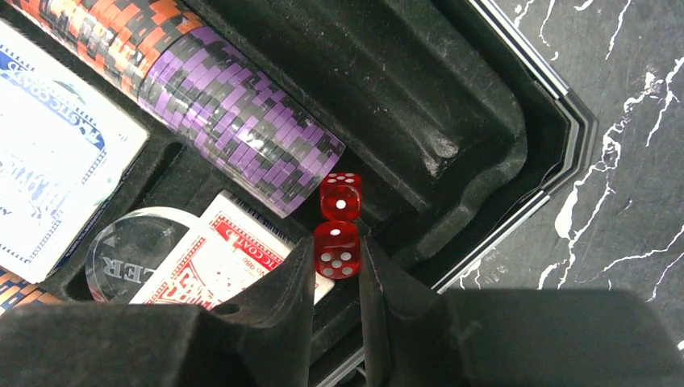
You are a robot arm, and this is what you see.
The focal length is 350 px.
Q: How much distance separates the camera from the point at (548, 284)?
Options: 4.4 inches | 7.6 inches
A: 7.6 inches
Q: What is the depth value of the point at (104, 193)?
Options: 3.8 inches | 5.7 inches
A: 5.7 inches
Q: How far away does the point at (276, 213) sit from the point where this was shot?
Options: 5.4 inches | 0.9 inches | 2.9 inches | 1.6 inches
A: 5.4 inches
